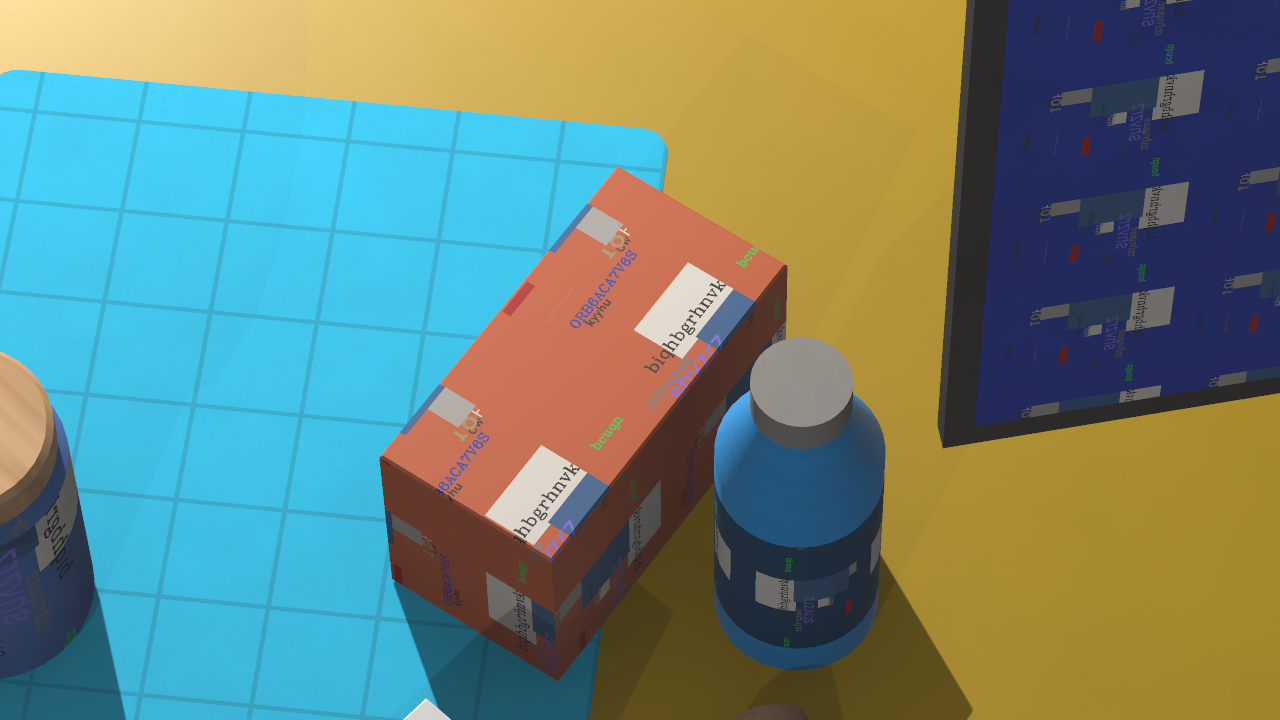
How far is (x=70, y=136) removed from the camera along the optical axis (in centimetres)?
184.1

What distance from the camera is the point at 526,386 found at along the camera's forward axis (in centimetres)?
170.0

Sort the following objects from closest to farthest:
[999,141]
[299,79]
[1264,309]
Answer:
[999,141] → [1264,309] → [299,79]

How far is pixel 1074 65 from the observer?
149.1 cm

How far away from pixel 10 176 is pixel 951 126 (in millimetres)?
306

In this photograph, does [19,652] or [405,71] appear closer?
[19,652]

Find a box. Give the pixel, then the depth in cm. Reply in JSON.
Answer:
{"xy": [580, 423], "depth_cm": 169.4}

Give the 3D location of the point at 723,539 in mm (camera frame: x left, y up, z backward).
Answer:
(-25, -54, -1696)

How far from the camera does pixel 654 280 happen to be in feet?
5.638

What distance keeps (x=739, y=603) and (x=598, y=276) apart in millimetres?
108

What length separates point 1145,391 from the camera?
5.419 feet

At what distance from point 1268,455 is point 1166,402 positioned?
0.124 m

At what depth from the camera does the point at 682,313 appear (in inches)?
67.42

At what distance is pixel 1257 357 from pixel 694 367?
0.173 meters

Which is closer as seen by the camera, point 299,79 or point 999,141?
point 999,141

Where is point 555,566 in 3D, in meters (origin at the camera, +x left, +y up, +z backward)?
(0.025, -0.061, -1.676)

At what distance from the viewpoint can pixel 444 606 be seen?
68.80 inches

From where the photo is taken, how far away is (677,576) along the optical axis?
1.757 metres
